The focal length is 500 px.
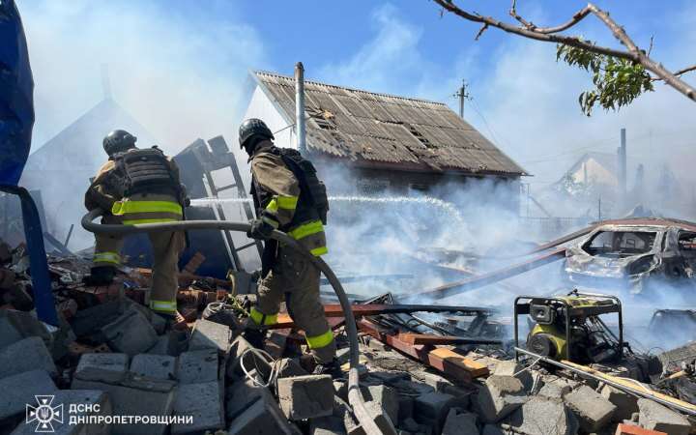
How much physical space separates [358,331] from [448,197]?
12.2m

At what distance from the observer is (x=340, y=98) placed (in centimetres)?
1808

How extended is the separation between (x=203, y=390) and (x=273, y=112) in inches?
534

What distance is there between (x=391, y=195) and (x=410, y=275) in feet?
19.4

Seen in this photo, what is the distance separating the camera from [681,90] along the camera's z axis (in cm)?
117

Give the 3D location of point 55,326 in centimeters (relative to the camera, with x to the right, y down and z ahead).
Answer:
(-188, 70, 321)

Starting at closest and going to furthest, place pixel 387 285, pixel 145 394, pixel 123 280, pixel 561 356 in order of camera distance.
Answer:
1. pixel 145 394
2. pixel 561 356
3. pixel 123 280
4. pixel 387 285

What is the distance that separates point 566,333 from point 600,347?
60 cm

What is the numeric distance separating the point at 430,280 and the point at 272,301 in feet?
21.1

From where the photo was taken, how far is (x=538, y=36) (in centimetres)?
131

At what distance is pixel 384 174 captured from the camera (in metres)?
15.1

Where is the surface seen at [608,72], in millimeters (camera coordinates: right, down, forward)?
(875, -485, 1676)

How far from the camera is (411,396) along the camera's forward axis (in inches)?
129

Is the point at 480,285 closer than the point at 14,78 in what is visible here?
No

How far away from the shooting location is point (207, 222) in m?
3.39

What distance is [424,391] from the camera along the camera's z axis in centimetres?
340

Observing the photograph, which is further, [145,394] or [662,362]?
[662,362]

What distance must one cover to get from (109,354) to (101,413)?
556 millimetres

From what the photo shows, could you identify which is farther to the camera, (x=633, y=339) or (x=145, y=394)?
(x=633, y=339)

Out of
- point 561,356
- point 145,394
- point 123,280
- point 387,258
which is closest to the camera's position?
point 145,394

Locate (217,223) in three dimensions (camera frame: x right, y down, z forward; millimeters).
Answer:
(-888, 43, 3406)

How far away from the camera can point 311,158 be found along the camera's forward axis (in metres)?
13.3

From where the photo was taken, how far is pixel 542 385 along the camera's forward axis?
3.59 m
